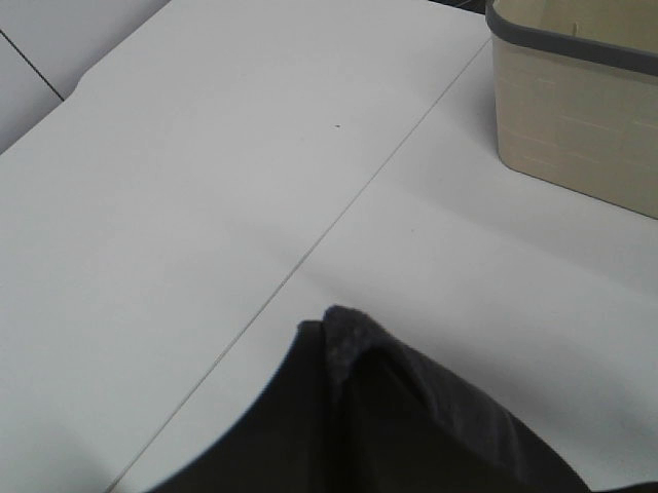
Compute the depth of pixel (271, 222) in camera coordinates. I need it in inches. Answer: Around 24.7 inches.
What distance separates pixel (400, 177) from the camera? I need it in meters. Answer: Estimated at 0.618 meters.
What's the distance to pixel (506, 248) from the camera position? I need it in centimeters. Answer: Roughly 53.8 centimeters from the viewpoint.
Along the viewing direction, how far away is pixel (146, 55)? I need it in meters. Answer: It's about 0.878 meters away.
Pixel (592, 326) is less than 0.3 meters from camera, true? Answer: No
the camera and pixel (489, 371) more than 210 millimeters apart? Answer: Yes
